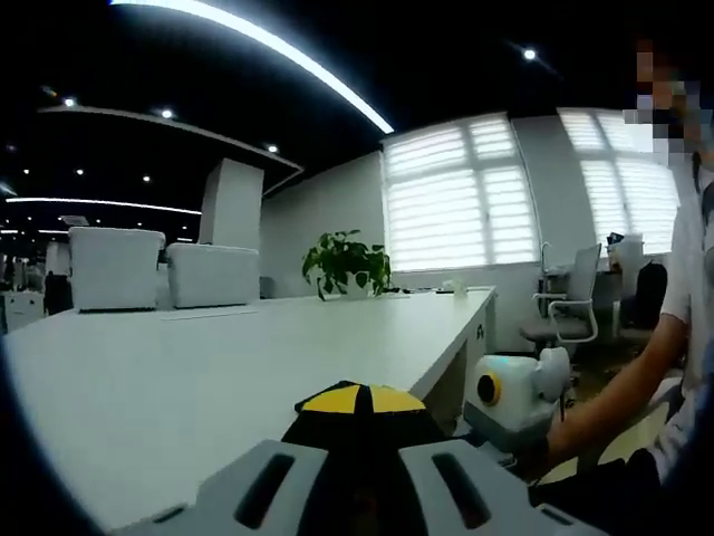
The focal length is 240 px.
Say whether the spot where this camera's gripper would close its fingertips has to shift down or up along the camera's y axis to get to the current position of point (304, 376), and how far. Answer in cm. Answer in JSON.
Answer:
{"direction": "down", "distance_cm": 3.9}

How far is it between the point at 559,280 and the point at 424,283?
1441 mm

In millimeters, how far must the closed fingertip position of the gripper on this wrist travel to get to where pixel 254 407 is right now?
78

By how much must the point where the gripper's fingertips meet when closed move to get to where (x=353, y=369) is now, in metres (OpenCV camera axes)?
(-0.008, 0.036, 0.073)

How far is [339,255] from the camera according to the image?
101.7 cm

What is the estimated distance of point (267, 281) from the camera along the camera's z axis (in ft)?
13.745

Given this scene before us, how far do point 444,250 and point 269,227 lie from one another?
10.860 ft

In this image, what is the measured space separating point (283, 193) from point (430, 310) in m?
4.192

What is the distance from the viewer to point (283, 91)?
1.973 m

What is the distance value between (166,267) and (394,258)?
238.9 centimetres

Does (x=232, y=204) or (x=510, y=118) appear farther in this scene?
(x=232, y=204)

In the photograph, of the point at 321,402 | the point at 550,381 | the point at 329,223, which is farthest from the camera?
the point at 329,223

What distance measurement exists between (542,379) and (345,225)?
10.286 feet

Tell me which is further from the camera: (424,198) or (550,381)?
(424,198)

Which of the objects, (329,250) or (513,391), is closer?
(513,391)

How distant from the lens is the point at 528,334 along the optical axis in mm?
1050

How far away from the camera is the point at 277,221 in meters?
4.098

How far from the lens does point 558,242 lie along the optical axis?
5.535 feet

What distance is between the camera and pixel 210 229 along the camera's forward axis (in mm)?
2590

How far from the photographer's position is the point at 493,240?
2.118m

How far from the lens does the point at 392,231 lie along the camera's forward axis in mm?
2824

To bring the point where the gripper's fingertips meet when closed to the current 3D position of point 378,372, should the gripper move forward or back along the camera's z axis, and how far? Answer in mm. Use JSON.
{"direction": "forward", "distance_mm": 61}

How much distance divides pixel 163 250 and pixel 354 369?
0.901 m

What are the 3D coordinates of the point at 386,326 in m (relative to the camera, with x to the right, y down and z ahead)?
(0.037, 0.093, 0.387)

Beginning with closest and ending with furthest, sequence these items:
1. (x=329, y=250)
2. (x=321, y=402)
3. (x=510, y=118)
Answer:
(x=321, y=402) < (x=329, y=250) < (x=510, y=118)

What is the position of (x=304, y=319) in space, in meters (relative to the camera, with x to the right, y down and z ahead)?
(-0.134, 0.107, 0.502)

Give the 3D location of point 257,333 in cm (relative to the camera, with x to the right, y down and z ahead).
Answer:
(-17.9, 10.4, 35.6)
